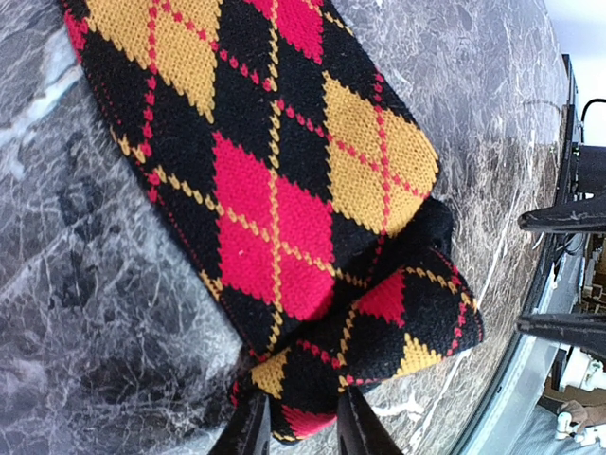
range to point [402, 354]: 8.2 cm
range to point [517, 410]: 37.0 cm
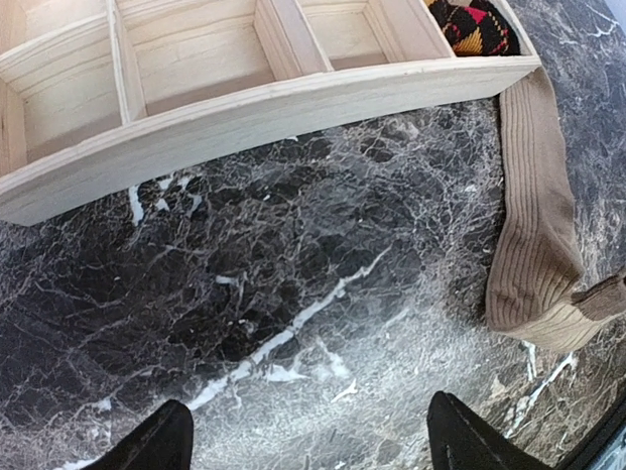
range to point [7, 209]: 10.9 cm
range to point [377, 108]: 17.5 cm
